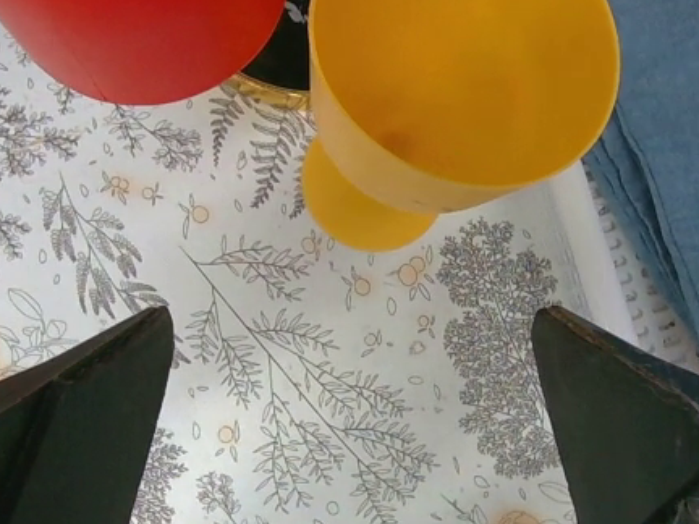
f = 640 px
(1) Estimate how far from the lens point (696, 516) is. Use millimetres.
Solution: I'd estimate 80 millimetres.
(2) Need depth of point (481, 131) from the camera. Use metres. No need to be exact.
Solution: Maybe 0.21 metres.
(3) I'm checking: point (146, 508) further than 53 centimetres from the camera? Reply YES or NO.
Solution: NO
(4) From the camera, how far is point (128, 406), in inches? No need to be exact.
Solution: 5 inches, roughly.
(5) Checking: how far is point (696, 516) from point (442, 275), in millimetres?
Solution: roughly 245 millimetres
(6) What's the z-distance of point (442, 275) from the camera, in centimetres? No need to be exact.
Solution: Roughly 32 centimetres.
